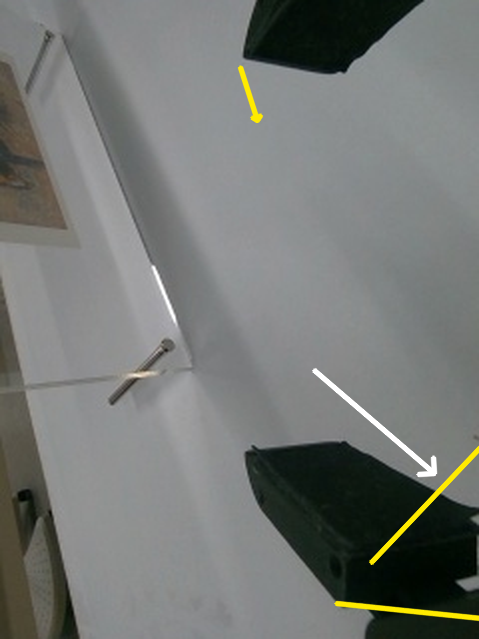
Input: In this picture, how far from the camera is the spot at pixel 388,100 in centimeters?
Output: Around 16.3 cm.
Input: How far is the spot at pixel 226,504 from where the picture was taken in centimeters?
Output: Its depth is about 22.7 cm.
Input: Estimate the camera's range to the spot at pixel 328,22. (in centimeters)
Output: Roughly 7.9 cm from the viewpoint.
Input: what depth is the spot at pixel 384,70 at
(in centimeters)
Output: I'd estimate 16.4 cm.
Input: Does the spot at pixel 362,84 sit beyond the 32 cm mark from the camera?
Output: No
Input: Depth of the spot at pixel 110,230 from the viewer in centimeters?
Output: About 30.8 cm from the camera.
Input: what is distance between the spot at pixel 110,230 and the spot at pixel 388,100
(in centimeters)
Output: The distance is about 20.9 cm.
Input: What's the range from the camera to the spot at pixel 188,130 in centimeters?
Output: 24.6 cm from the camera.
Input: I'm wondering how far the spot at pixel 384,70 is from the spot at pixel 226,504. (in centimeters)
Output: They're about 21.1 cm apart.
